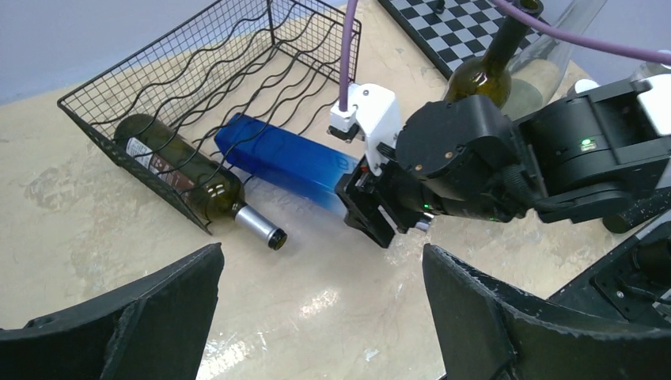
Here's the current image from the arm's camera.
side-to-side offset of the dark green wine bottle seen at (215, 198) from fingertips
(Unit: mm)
156 to the left
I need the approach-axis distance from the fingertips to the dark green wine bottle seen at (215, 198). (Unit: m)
0.212
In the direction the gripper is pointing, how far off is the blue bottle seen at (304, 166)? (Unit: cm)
22.7
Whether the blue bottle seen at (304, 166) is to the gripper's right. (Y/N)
N.
